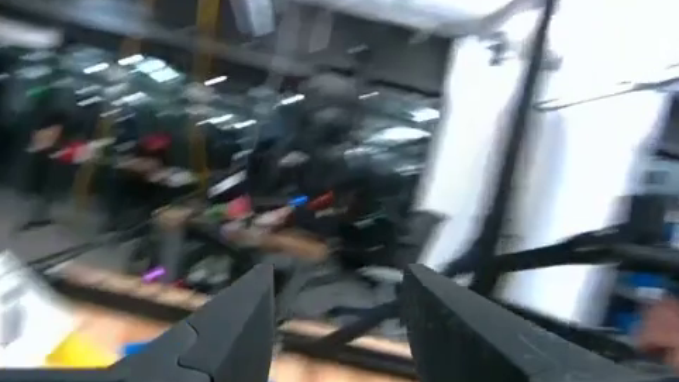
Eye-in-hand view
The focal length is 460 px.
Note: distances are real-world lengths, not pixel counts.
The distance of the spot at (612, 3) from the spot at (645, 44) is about forty-two centimetres.
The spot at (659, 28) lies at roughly three hundred seventy centimetres from the camera.
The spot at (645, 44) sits three hundred seventy-seven centimetres from the camera.
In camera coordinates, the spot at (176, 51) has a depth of three hundred eighty-two centimetres.
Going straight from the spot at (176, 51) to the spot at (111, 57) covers fifty-six centimetres.
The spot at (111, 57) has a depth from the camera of three hundred seventy-seven centimetres.
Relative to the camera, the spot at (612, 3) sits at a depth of three hundred seventy-five centimetres.
